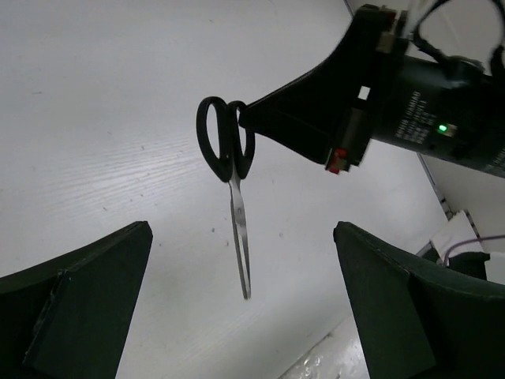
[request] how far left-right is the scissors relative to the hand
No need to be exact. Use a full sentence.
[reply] The left-right offset of the scissors with respect to the end effector is 1 centimeter to the left.
